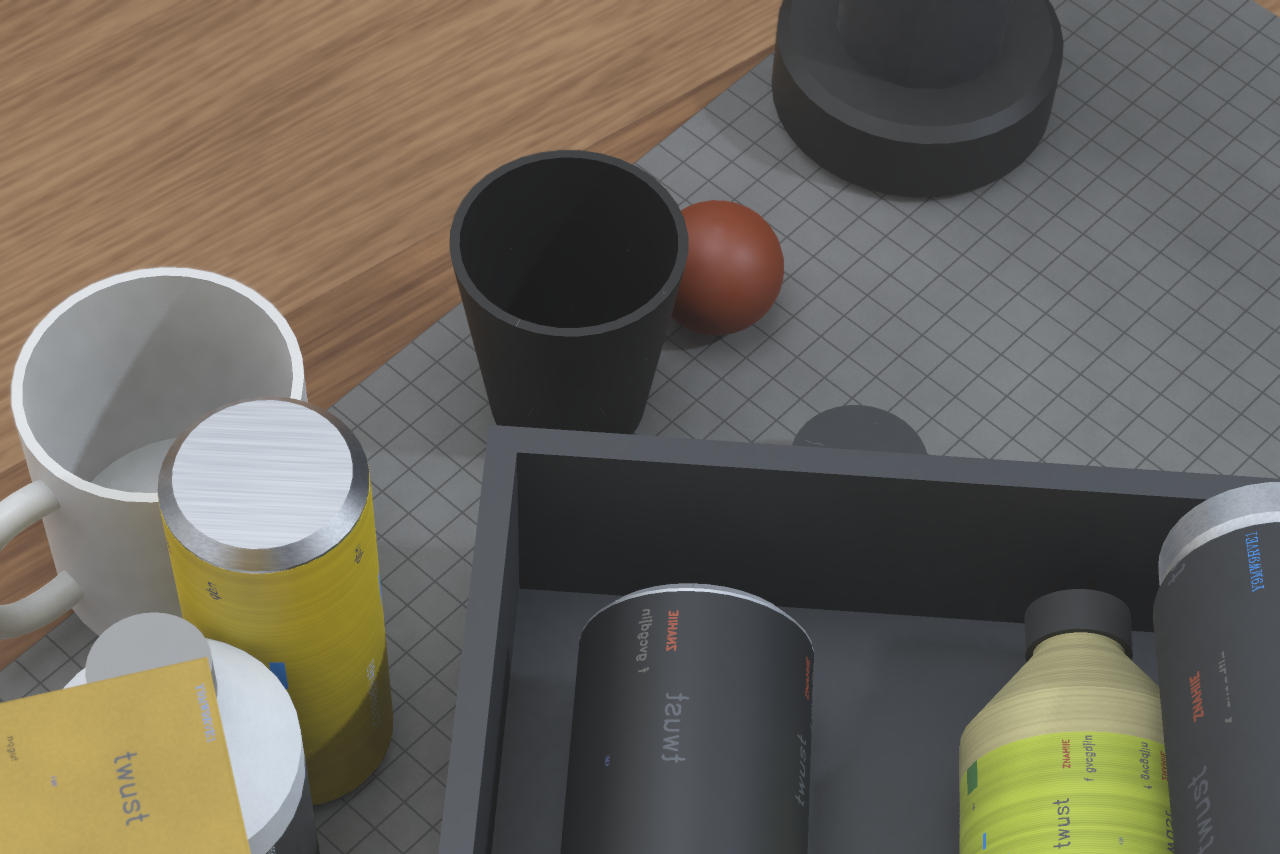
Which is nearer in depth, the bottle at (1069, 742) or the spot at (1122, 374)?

The bottle at (1069, 742)

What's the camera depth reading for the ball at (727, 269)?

~0.853 m

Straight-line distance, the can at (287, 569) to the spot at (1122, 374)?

~0.319 m

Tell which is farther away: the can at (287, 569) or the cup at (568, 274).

The cup

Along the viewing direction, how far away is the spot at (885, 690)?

~0.808 m

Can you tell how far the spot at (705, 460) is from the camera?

~0.766 m

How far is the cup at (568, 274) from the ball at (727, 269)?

~0.050 m

